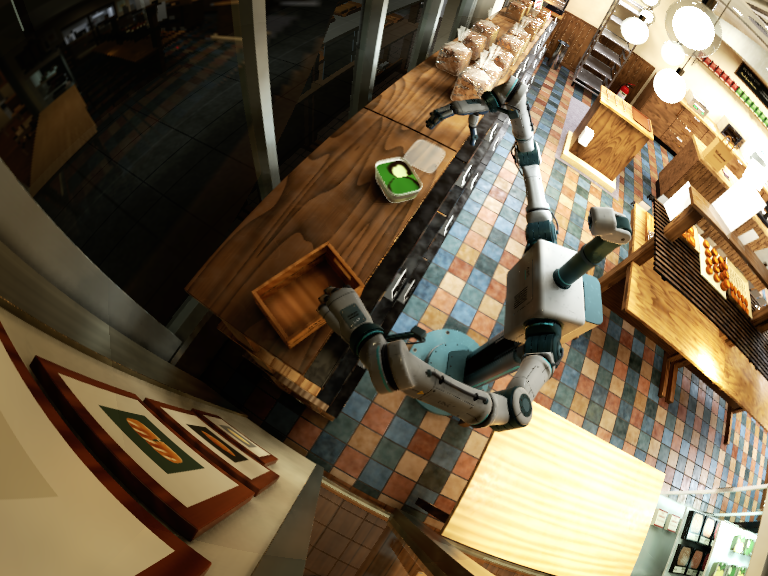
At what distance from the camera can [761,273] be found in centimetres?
122.6

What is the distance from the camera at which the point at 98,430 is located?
25.0cm

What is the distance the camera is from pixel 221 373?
1877 mm

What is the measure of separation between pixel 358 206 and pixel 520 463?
45.58 inches

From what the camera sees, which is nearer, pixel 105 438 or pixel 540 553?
pixel 105 438

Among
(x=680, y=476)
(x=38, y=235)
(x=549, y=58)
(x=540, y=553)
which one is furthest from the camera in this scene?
(x=549, y=58)

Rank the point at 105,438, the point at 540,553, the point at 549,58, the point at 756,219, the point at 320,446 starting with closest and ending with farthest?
the point at 105,438 < the point at 540,553 < the point at 320,446 < the point at 756,219 < the point at 549,58

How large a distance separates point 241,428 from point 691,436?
3.536m

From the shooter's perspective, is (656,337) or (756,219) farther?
(756,219)

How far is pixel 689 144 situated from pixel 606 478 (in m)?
4.010

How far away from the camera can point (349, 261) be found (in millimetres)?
847

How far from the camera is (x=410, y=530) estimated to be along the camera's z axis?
4.219ft

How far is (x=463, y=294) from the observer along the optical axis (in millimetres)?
2338

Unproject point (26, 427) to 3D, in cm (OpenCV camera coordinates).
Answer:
(-25.7, 10.0, 14.3)

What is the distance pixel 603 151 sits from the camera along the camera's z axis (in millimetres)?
2934

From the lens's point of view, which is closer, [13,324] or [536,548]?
[13,324]

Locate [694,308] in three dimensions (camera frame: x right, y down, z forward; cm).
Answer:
(224.8, 14.8, 184.2)

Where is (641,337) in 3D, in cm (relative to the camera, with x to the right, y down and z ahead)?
(221.2, 42.5, 243.6)

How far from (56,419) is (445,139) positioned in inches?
47.15

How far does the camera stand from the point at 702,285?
4.950ft

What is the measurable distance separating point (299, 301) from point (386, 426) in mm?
1378

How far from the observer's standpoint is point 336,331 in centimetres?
61.0

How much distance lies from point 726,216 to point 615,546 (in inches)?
72.08
